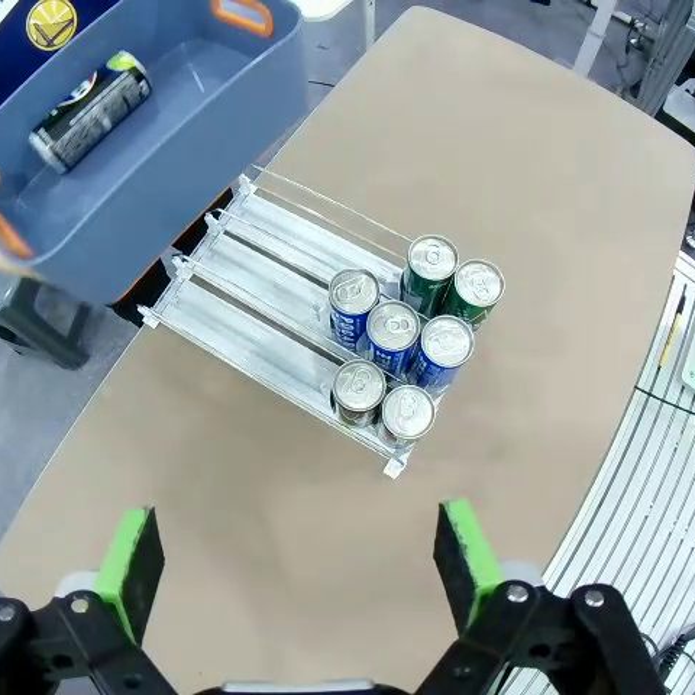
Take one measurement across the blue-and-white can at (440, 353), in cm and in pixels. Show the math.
Physical size ≈ 4.7 cm
Opposite edges: (420, 338), (459, 367)
Apparent size = √((459 - 420)² + (367 - 338)²) = 49 px
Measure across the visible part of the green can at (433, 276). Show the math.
Physical size ≈ 4.8 cm
Opposite edges: (405, 265), (450, 283)
Apparent size = √((450 - 405)² + (283 - 265)²) = 48 px
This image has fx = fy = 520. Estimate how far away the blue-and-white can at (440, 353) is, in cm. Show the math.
Distance = focal length · physical size / apparent size = 520 · 4.7 / 49 = 49.9 cm
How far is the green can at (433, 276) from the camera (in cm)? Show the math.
Distance = focal length · physical size / apparent size = 520 · 4.8 / 48 = 52.0 cm
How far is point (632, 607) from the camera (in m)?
0.616
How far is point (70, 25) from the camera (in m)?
0.441
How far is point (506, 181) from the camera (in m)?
0.684
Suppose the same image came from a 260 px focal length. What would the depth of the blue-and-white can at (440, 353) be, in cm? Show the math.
Distance = focal length · physical size / apparent size = 260 · 4.7 / 49 = 24.9 cm
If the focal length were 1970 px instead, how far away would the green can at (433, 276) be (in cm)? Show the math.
Distance = focal length · physical size / apparent size = 1970 · 4.8 / 48 = 197.0 cm
